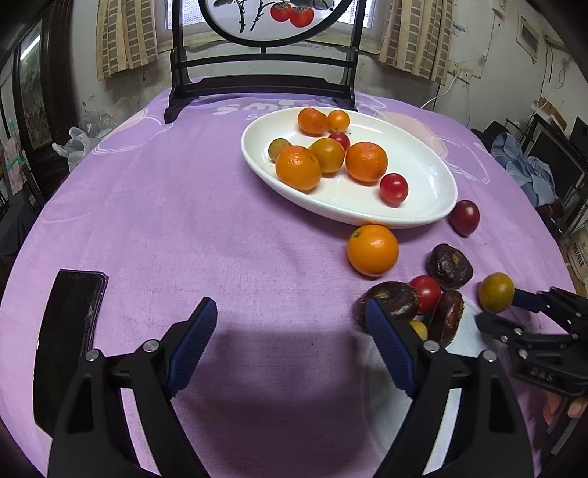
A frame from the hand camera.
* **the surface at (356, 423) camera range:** 99 millimetres
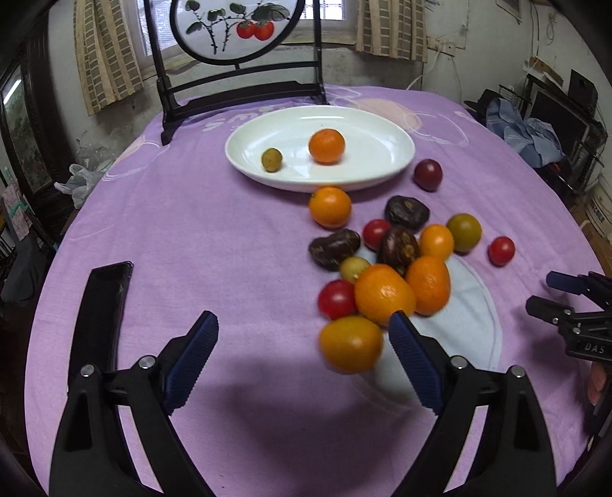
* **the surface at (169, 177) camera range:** 295 millimetres
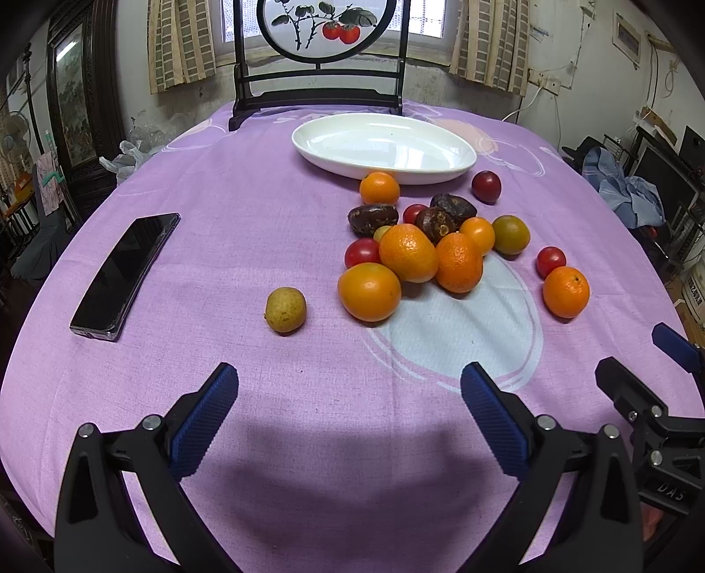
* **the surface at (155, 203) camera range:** 270 millimetres
